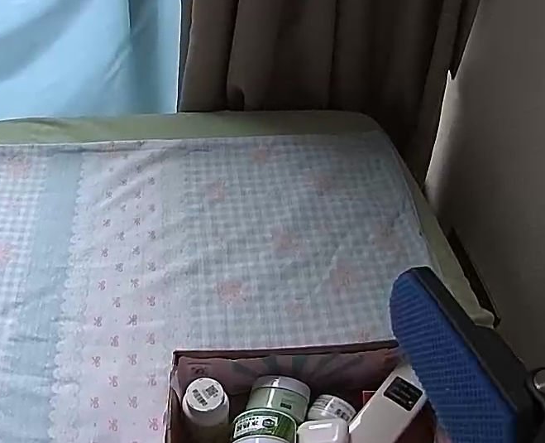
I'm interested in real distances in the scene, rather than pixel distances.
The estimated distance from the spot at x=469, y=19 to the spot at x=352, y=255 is 19.7 inches.
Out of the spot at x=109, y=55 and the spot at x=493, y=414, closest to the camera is the spot at x=493, y=414.
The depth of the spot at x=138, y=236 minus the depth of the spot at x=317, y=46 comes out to -8.3 inches.
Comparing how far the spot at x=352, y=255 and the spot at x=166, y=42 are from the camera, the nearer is the spot at x=352, y=255.
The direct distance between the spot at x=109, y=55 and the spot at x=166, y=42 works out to 5.4 inches.
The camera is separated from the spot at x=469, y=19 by 34.0 inches.
